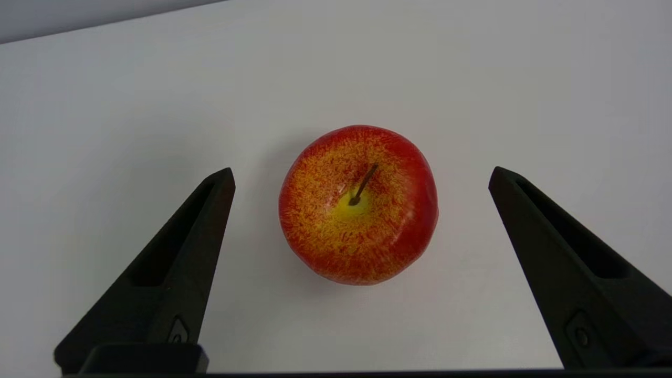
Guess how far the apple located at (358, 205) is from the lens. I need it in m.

0.153 m.

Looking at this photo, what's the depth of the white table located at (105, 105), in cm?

Around 24.4 cm.

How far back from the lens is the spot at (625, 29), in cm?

Estimated at 25.1 cm.

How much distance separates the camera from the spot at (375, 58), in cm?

Roughly 24.9 cm from the viewpoint.

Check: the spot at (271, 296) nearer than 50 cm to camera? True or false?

True

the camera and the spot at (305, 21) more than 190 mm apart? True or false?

True

